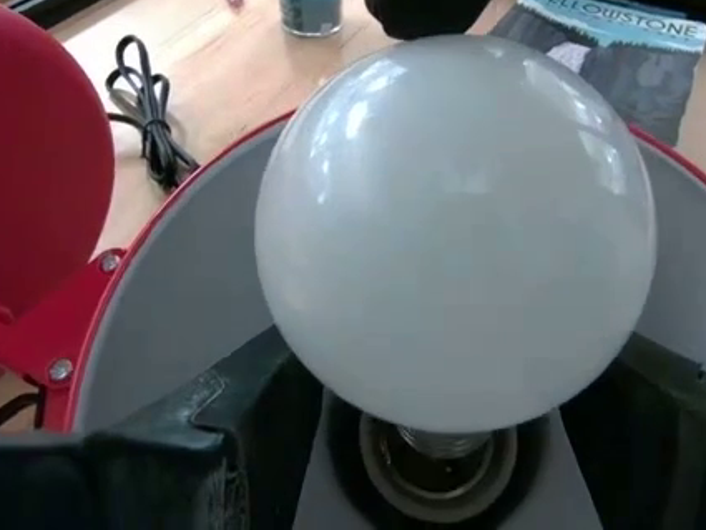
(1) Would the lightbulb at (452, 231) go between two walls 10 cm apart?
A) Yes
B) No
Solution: A
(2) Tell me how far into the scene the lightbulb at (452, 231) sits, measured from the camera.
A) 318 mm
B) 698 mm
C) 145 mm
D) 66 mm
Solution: D
